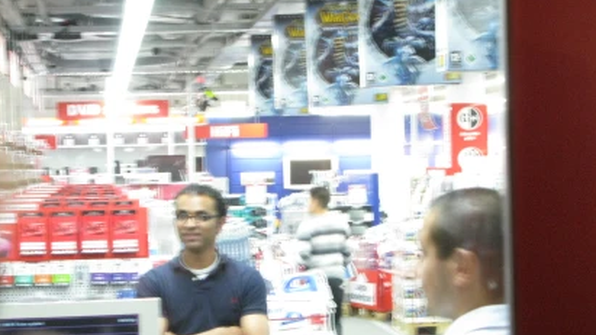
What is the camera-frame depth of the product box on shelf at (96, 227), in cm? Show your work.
Opposite edges: (93, 203), (95, 258)
Physical size across the line of sight ≈ 30.7 cm
Size in pixels = √((95 − 93)² + (258 − 203)²) = 55 px
Focal length ≈ 1190 px
Distance from the camera = focal length × physical size ÷ size in pixels = 1190 × 30.7 ÷ 55 = 664.2 cm
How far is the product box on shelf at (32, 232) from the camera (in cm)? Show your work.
Opposite edges: (31, 210), (33, 260)
Physical size across the line of sight ≈ 27.2 cm
Size in pixels = √((33 − 31)² + (260 − 210)²) = 50 px
Distance from the camera = focal length × physical size ÷ size in pixels = 1190 × 27.2 ÷ 50 = 647.4 cm
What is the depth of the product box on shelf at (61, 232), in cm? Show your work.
Opposite edges: (62, 205), (63, 259)
Physical size across the line of sight ≈ 29.2 cm
Size in pixels = √((63 − 62)² + (259 − 205)²) = 54 px
Distance from the camera = focal length × physical size ÷ size in pixels = 1190 × 29.2 ÷ 54 = 643.5 cm
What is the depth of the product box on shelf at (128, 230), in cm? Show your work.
Opposite edges: (131, 202), (131, 258)
Physical size across the line of sight ≈ 31.7 cm
Size in pixels = 258 − 202 = 56 px
Distance from the camera = focal length × physical size ÷ size in pixels = 1190 × 31.7 ÷ 56 = 673.6 cm
